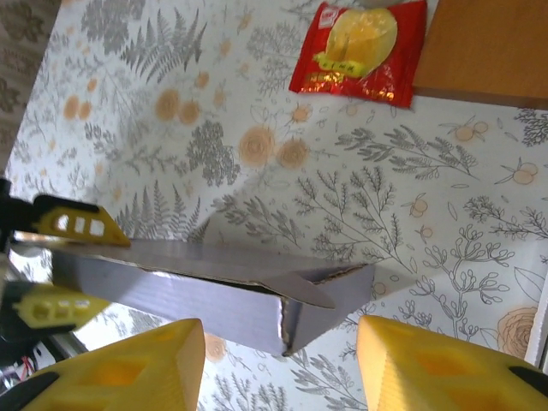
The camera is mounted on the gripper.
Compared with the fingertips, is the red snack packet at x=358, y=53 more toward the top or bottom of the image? top
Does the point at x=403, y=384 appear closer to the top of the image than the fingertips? no
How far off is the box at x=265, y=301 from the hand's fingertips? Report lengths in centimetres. approximately 5.1 cm
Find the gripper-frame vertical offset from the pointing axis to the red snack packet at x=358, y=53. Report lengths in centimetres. up by 6.9 cm
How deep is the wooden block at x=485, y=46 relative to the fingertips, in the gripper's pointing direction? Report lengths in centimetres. approximately 17.9 cm
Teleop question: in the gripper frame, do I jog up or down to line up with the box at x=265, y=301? down
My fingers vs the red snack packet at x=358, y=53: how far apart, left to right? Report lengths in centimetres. right by 6.7 cm
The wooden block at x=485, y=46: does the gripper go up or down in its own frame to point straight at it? up
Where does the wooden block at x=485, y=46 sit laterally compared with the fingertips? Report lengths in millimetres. right by 143 mm
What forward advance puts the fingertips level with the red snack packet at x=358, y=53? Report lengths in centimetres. approximately 22.8 cm
